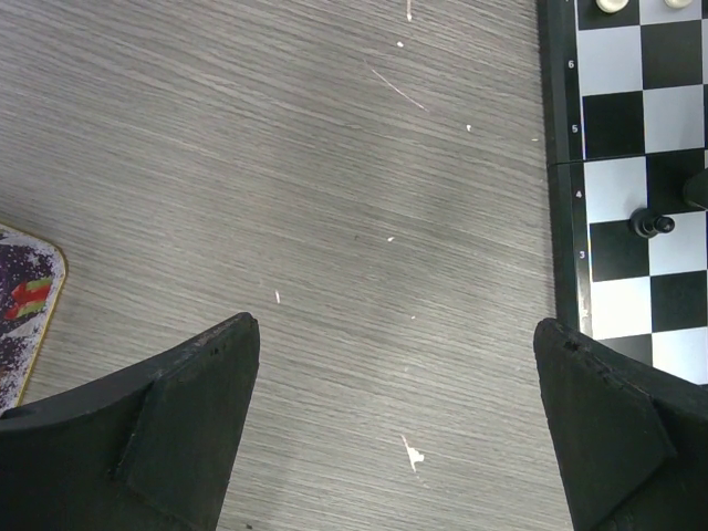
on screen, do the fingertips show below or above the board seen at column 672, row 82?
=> below
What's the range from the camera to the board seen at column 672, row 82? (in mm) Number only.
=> 240
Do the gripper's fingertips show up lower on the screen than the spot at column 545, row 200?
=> yes
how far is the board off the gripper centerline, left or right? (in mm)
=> 139 to the right
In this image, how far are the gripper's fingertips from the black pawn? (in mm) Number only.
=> 163
